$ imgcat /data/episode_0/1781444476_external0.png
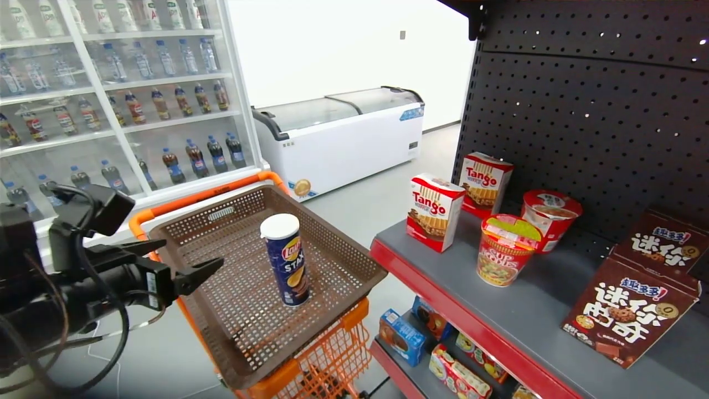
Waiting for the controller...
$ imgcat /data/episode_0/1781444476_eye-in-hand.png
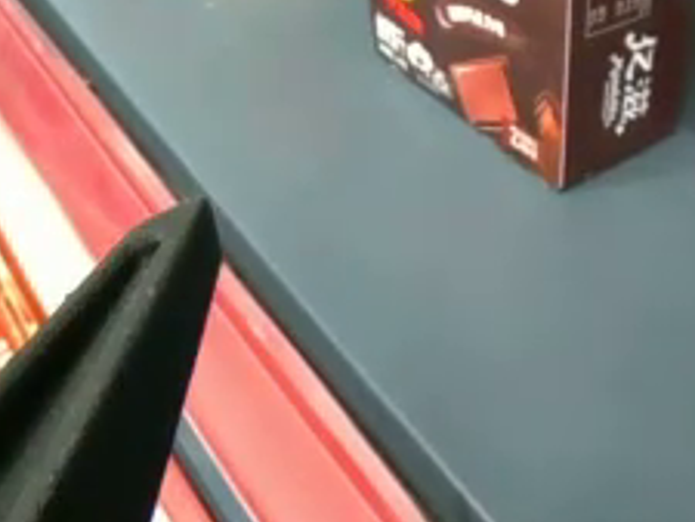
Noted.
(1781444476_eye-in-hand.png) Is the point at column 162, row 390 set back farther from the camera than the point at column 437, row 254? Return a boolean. false
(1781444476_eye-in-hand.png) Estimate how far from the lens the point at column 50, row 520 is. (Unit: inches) 3.5 in
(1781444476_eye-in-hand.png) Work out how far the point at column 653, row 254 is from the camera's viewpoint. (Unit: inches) 10.3 in
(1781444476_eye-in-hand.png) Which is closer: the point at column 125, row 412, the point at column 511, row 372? the point at column 125, row 412
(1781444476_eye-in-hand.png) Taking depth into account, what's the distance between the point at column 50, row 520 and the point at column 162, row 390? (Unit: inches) 1.0 in
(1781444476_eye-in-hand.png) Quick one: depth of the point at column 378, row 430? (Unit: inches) 9.5 in
